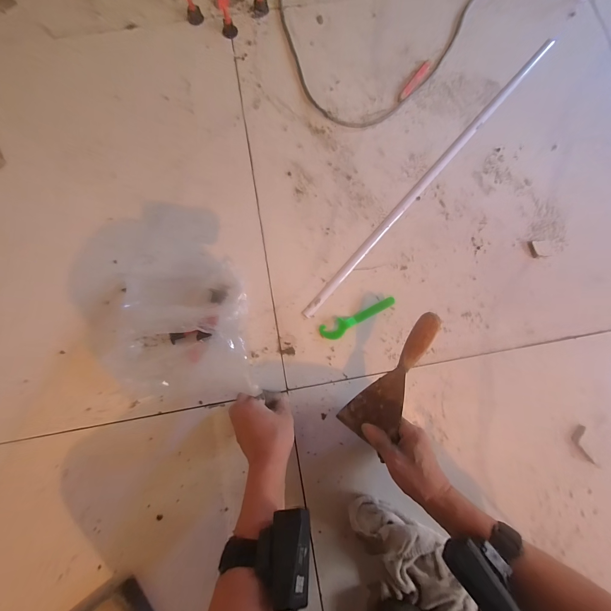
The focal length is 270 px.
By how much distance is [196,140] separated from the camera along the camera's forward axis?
0.529m

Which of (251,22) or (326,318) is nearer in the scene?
(326,318)

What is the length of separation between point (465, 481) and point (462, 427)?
8.3cm

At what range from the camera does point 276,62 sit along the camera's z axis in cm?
54.4

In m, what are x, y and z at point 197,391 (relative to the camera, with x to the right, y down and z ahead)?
(-0.181, 0.144, 0.456)

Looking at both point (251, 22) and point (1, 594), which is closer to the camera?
point (1, 594)

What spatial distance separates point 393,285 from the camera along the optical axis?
1.615ft

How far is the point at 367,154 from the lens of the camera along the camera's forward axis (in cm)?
52.4

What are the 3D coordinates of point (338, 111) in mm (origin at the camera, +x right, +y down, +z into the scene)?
(65, -383, 537)

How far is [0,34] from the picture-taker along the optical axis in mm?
554

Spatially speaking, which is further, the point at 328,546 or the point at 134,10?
the point at 134,10

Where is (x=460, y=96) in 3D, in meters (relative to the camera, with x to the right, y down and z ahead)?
(0.311, -0.417, 0.544)

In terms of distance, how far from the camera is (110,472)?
43.0 cm

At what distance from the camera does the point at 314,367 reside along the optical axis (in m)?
0.468

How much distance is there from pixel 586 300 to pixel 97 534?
0.887m

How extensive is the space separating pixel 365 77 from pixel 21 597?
3.460 feet

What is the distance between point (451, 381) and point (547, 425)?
160 millimetres

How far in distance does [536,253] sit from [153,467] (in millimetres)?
752

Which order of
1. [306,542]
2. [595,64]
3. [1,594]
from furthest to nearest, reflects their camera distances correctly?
[595,64]
[1,594]
[306,542]

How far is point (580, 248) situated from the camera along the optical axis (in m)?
0.489

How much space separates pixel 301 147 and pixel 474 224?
1.168ft

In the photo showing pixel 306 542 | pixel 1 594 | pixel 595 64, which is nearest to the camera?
pixel 306 542

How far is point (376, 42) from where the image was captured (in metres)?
0.557
